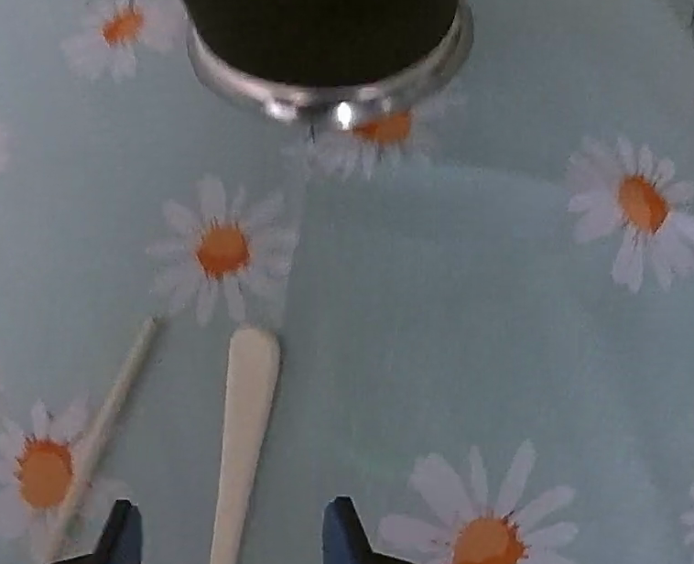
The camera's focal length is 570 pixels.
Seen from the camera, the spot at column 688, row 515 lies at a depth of 0.155 meters.
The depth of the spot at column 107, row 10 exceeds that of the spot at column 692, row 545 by 0.087 meters.
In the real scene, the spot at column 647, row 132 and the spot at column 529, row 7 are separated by 0.073 meters, point to point.
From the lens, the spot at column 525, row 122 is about 0.201 meters away.
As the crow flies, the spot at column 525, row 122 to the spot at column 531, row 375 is 0.094 meters.
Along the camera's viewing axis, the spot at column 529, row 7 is 0.219 meters out.
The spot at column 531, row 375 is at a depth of 0.173 meters.
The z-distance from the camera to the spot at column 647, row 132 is 0.197 meters.
